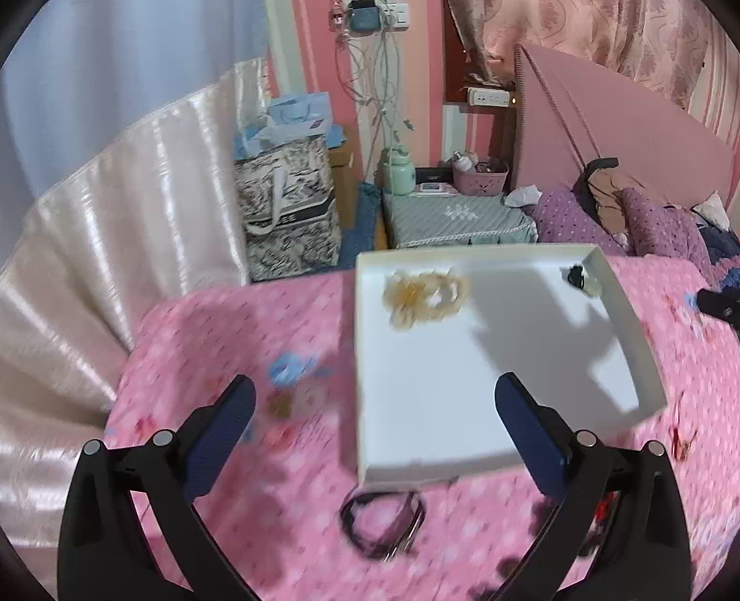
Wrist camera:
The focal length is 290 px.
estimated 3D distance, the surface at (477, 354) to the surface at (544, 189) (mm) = 898
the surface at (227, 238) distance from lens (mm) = 464
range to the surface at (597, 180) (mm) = 759
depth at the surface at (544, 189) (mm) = 863
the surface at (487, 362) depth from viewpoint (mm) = 273
